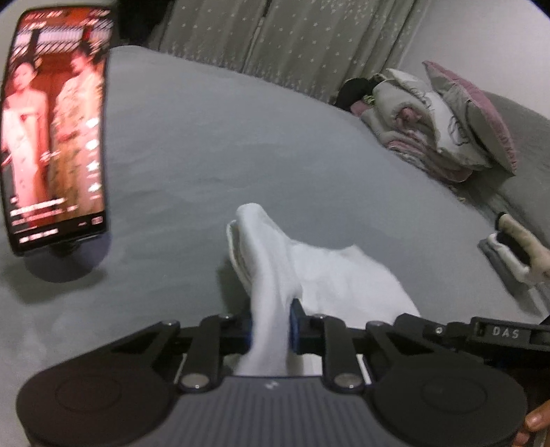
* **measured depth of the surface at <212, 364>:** 0.064 m
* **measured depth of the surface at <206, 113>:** 0.499 m
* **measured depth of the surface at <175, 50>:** 1.853 m
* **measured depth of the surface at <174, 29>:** 1.723 m
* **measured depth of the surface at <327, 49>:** 1.961 m
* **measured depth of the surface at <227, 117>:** 0.516 m
